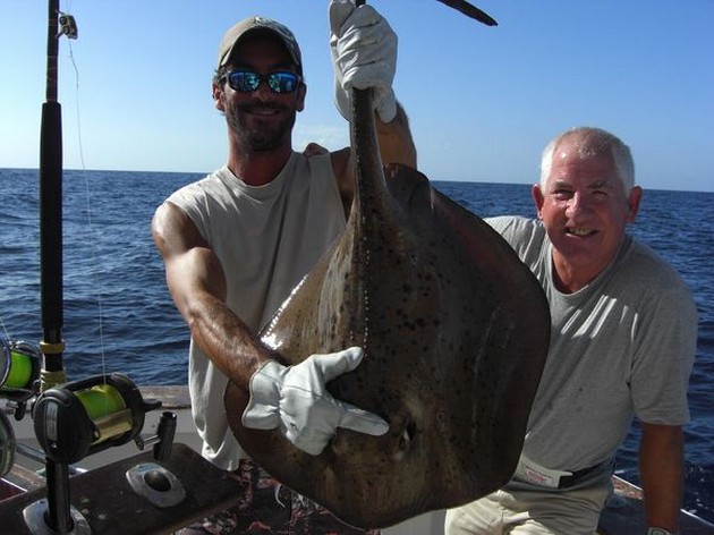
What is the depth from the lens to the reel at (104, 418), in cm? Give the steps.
Edges: (40, 447), (160, 402)
Physical size across the line of sight: about 19.4 cm
Size in the image = sqrt((160 - 40)^2 + (447 - 402)^2) = 128 px
Focal length: about 780 px
Depth = focal length * physical size / size in the image = 780 * 19.4 / 128 = 118.2 cm
